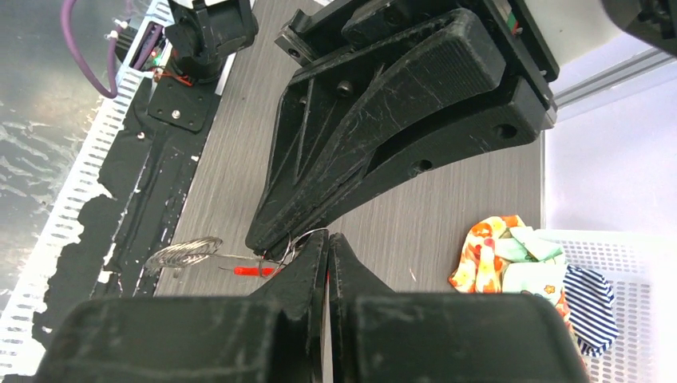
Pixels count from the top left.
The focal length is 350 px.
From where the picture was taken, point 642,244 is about 0.54 m away.
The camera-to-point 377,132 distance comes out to 0.12 m.
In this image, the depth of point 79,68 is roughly 0.42 m.
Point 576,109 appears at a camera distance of 0.80 m.
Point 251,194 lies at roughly 0.49 m from the camera.
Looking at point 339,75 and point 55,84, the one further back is point 55,84.
